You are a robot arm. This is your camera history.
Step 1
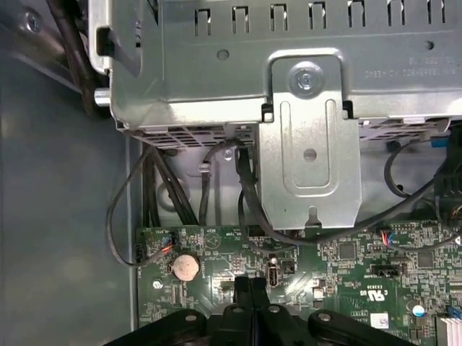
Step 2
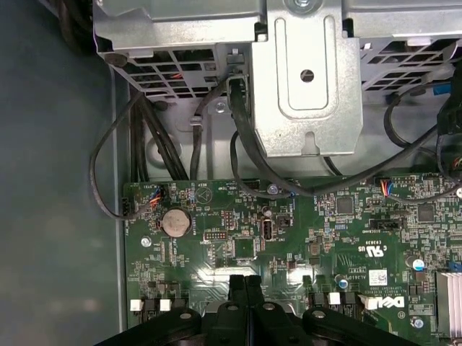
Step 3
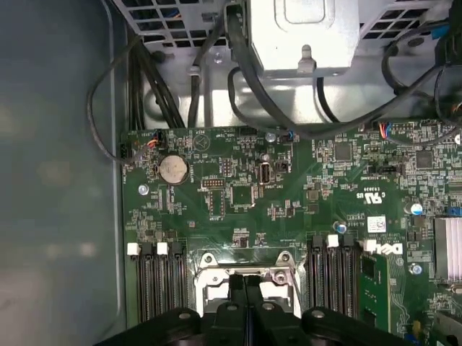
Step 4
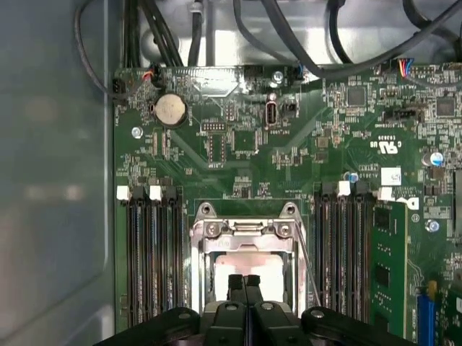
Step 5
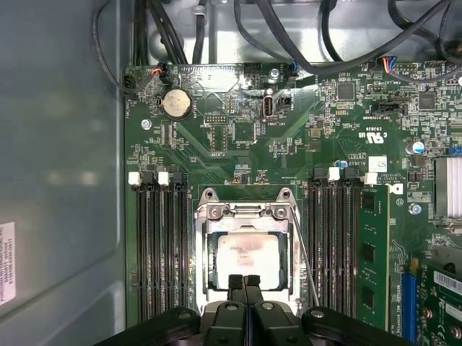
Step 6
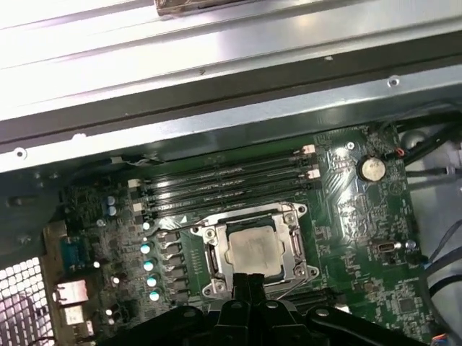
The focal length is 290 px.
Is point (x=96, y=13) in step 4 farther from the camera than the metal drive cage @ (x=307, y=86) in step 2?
yes
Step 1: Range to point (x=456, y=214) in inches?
about 8.2in
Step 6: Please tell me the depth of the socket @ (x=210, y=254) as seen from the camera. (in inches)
about 9.7in
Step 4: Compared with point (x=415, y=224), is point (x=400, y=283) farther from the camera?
no
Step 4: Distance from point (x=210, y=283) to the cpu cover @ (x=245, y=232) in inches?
about 1.6in
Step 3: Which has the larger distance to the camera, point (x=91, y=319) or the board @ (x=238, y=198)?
the board @ (x=238, y=198)
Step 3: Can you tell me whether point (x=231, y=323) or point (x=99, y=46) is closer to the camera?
point (x=231, y=323)
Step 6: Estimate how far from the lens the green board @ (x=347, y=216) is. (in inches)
about 9.8in
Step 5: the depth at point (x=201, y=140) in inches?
about 8.3in
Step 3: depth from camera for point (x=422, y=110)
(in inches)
about 8.4in
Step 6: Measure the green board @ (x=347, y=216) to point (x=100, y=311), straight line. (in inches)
about 9.1in
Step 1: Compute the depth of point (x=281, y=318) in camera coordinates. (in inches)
about 3.9in
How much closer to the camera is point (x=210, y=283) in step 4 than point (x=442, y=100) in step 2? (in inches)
1.2in
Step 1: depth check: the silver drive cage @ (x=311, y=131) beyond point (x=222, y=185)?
no
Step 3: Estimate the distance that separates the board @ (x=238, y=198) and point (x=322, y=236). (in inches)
about 2.6in
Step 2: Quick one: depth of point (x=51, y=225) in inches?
about 5.2in
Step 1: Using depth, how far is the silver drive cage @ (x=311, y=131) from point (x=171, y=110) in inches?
about 2.8in
